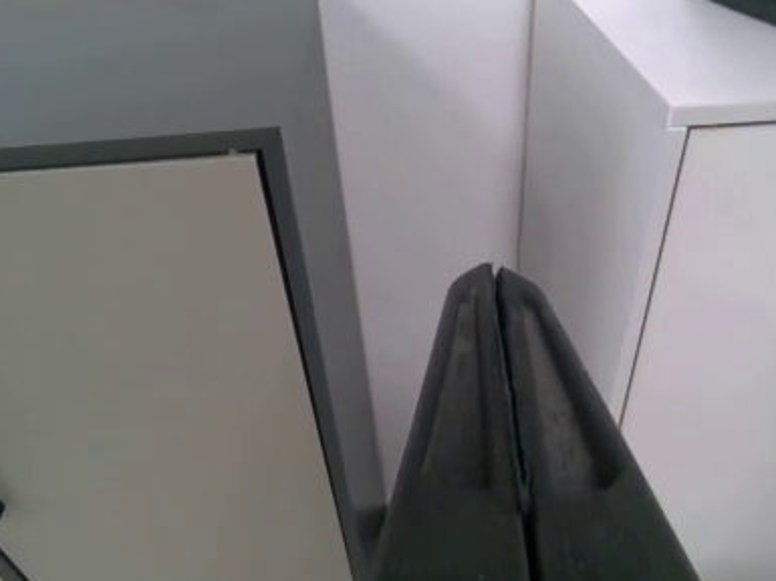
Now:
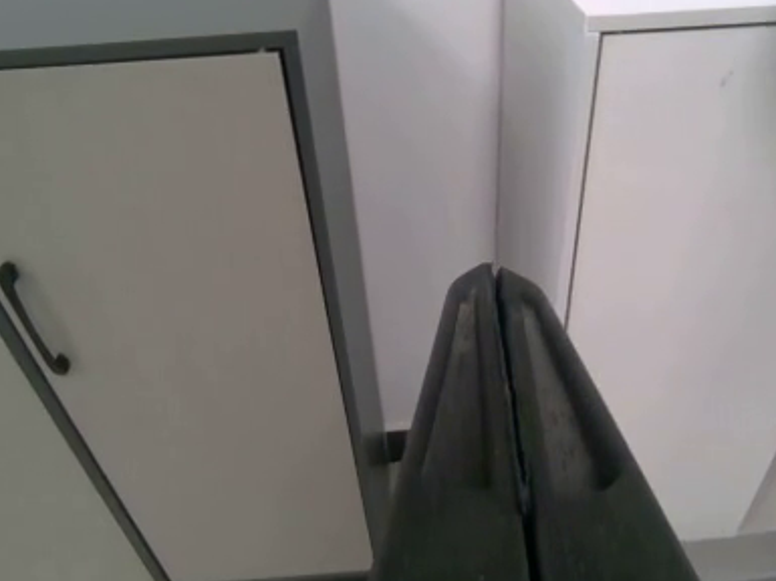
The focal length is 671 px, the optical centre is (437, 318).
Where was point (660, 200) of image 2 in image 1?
[743, 320]
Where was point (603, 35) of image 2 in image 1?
[691, 129]
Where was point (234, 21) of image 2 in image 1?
[196, 107]
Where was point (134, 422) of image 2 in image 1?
[88, 560]
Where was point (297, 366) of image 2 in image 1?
[285, 501]
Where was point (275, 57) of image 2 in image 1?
[251, 160]
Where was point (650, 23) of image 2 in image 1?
[755, 114]
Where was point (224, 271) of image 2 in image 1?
[191, 405]
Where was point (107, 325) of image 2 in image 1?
[47, 464]
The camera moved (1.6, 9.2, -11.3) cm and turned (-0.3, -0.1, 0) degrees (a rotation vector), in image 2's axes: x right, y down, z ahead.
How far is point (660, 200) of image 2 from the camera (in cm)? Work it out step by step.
In image 1: (743, 320)
Lens distortion: small
Without the rotation = (743, 320) rotated by (0.3, 0.1, 0) degrees = (744, 316)
Shift in y = 316 - 200 = 116 px
Pixels from centre = 316 - 318 = -2 px
Depth = (focal length * move down - pixels from centre * move ahead) / shift = (671 * 9.2 - (-2) * (-11.3)) / 116 = (6173.2 - 22.6) / 116 = 6150.6 / 116 = 53.0 cm
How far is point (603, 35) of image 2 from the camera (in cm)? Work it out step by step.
In image 1: (691, 129)
Lens distortion: small
Without the rotation = (691, 129) rotated by (0.3, 0.1, 0) degrees = (693, 125)
Shift in x = 693 - 603 = 90 px
Pixels from centre = 693 - 437 = 256 px
Depth = (focal length * move right - pixels from centre * move ahead) / shift = (671 * 1.6 - 256 * (-11.3)) / 90 = (1073.6 - (-2892.8)) / 90 = 3966.4 / 90 = 44.1 cm
